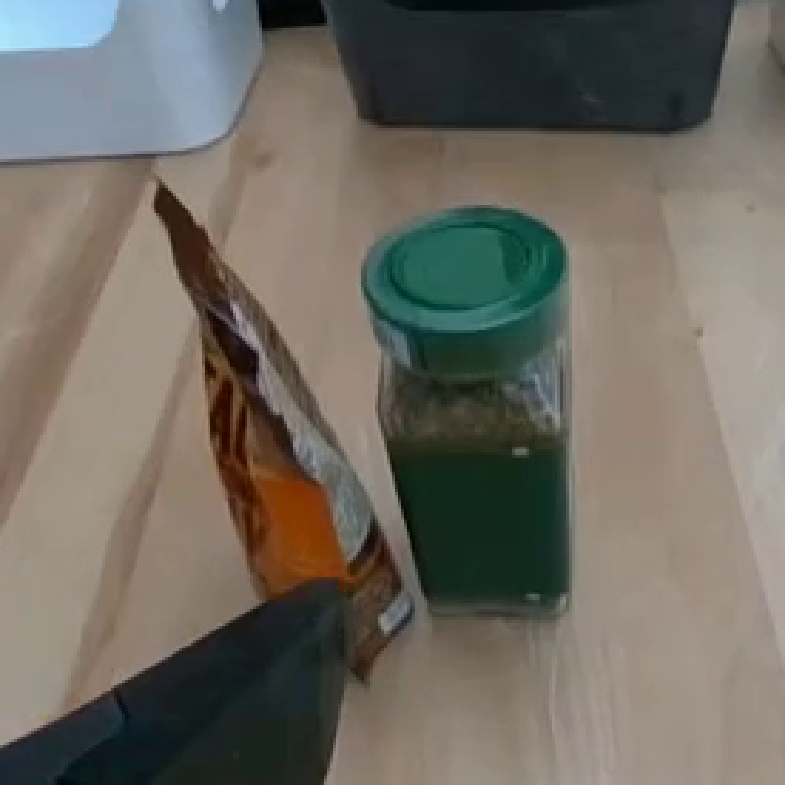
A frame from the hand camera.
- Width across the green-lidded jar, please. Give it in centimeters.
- 4.3 cm
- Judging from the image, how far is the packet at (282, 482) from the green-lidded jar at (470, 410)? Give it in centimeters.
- 4.2 cm
